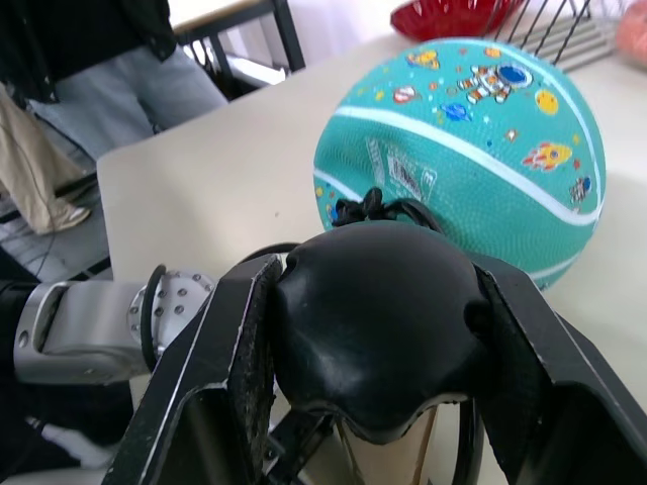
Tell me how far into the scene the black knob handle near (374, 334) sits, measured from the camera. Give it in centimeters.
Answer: 6.6
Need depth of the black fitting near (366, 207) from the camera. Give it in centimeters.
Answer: 19.1
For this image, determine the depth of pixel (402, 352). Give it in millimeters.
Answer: 64
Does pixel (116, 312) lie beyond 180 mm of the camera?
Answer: yep
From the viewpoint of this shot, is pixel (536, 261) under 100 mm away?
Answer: nope
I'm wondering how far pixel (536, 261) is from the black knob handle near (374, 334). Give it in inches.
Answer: 6.1
